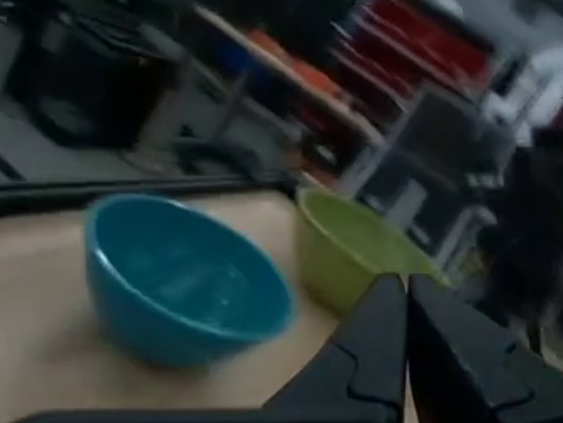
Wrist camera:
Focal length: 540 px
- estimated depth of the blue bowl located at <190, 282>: 43.5 cm.
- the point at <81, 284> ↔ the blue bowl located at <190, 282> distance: 7.6 cm.
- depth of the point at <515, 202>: 57.8 cm.
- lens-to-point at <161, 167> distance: 310.2 cm.
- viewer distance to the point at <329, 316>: 57.8 cm.
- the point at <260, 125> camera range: 399.0 cm.
